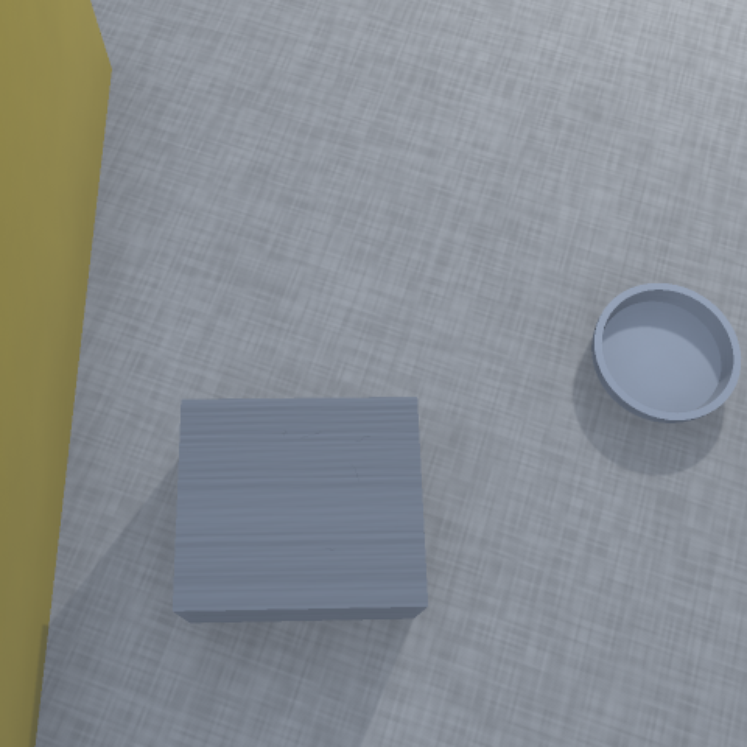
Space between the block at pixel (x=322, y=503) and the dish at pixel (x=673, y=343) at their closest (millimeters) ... 89
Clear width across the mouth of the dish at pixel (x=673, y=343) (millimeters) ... 59
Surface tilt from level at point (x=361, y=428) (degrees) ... 0
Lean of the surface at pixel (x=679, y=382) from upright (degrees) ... 90
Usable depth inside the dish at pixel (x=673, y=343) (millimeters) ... 9
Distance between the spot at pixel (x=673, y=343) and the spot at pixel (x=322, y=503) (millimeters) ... 187
